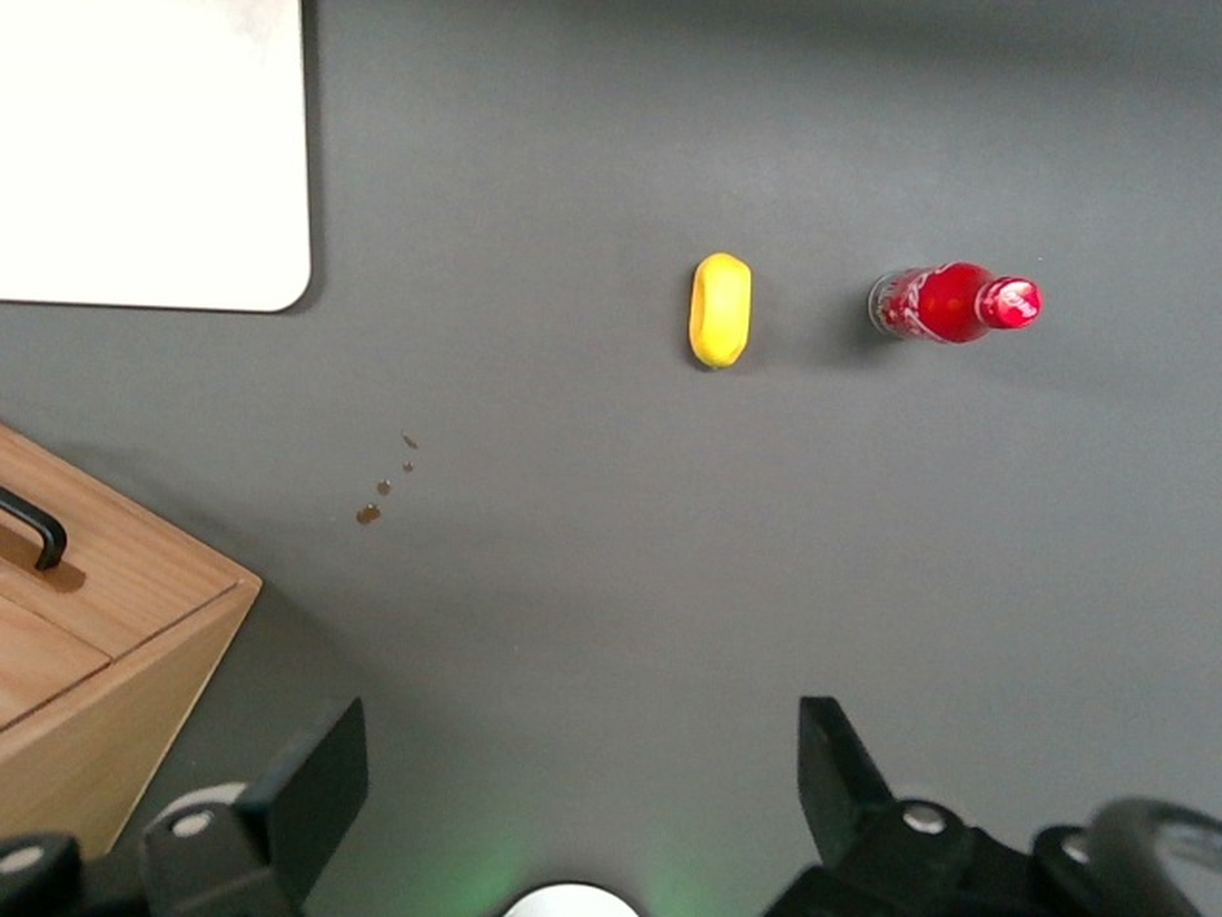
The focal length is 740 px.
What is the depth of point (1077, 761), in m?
0.646
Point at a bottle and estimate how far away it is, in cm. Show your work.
Position in the image: (951, 304)
Endpoints: (948, 263), (960, 341)
Apparent size = sqrt((960 - 948)^2 + (341 - 263)^2) = 79 px
Physical size: about 5.0 cm
Depth = focal length * physical size / apparent size = 740 * 5.0 / 79 = 46.8 cm
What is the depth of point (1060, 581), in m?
0.613
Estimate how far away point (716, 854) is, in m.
0.669
